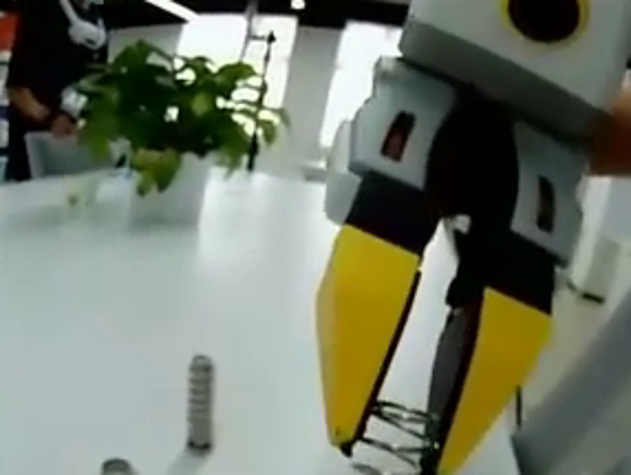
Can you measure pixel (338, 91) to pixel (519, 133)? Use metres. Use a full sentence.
The vector from pixel (338, 91) to pixel (519, 133) has a length of 5.046 m.
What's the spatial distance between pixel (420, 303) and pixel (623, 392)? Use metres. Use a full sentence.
Measured in 3D, the distance from pixel (420, 303) to pixel (623, 392) is 0.330 m.
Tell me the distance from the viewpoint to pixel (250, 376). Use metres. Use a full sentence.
Measured from the camera, pixel (250, 376) is 0.336 m away.
